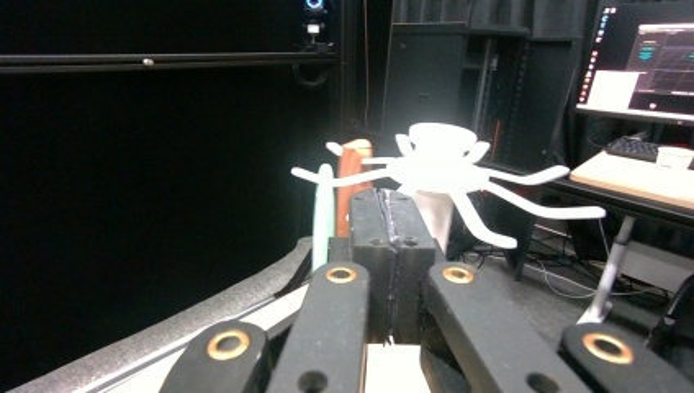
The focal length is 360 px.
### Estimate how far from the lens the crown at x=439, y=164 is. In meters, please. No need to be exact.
0.14

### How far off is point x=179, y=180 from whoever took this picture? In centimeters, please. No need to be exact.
122

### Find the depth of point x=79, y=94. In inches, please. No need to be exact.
37

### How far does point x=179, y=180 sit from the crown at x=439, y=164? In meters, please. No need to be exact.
1.24

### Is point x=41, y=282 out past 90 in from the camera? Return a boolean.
false

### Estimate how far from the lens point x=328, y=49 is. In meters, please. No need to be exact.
1.42

